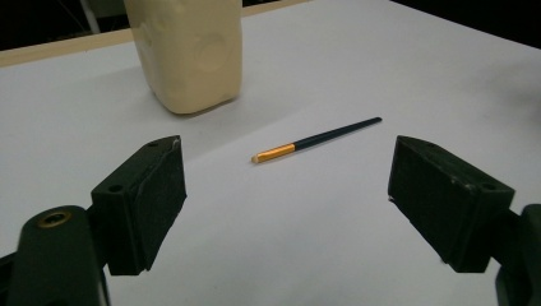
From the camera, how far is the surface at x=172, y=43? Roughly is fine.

The range from the camera to the surface at x=172, y=43 is 22 cm.

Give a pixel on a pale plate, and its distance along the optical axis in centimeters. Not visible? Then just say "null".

null

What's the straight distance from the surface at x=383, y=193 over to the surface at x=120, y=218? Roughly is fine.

Going straight from the surface at x=383, y=193 to the surface at x=120, y=218 covers 21 cm.

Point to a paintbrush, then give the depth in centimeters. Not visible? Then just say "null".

x=315, y=138, 27 cm

